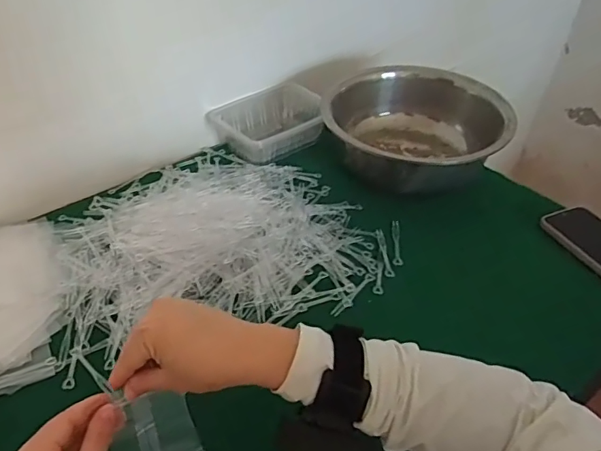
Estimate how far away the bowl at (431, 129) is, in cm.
78.5
